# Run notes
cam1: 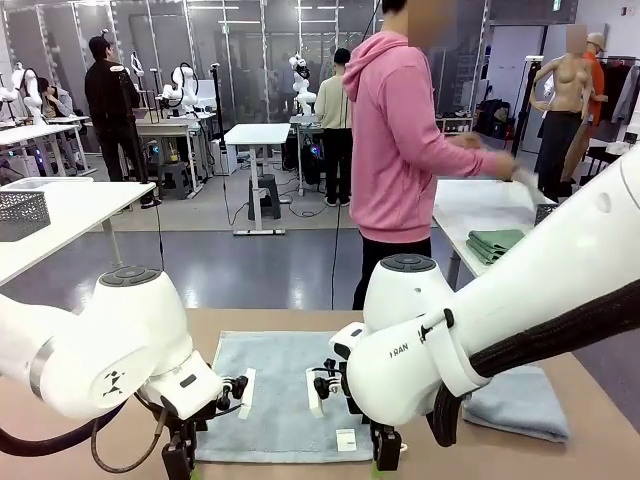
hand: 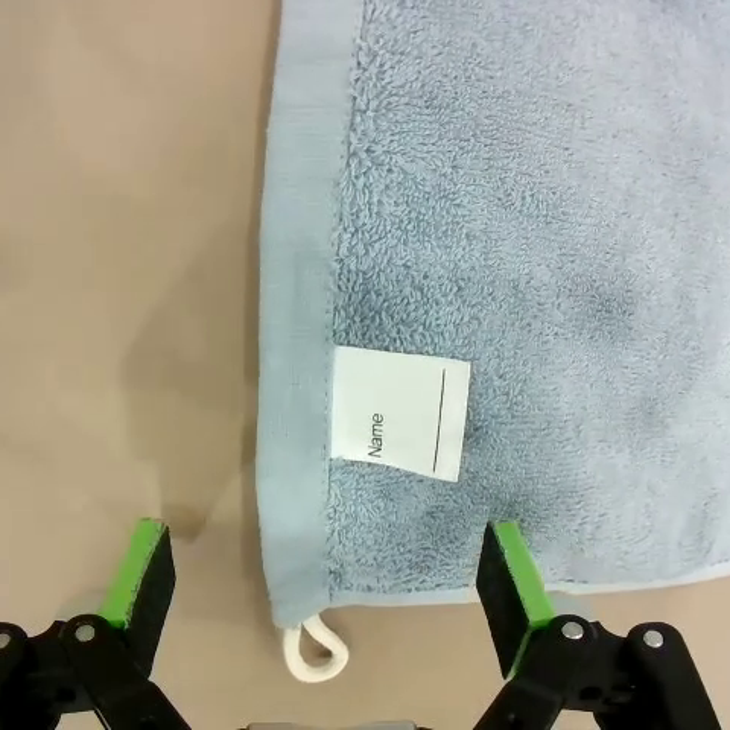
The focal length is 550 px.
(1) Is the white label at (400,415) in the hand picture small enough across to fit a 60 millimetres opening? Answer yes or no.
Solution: yes
